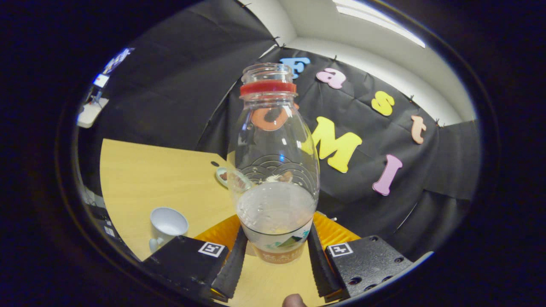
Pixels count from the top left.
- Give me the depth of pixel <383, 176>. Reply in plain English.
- The range from the camera to pixel <383, 176> is 68.1cm.
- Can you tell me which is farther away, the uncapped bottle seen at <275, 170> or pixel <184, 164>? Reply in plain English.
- Between the uncapped bottle seen at <275, 170> and pixel <184, 164>, the one lying at greater depth is pixel <184, 164>.
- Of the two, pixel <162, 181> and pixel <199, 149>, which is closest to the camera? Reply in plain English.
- Of pixel <162, 181> and pixel <199, 149>, the camera is closer to pixel <162, 181>.
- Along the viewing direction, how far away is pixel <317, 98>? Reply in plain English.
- The picture puts pixel <317, 98> at a depth of 91.4cm.
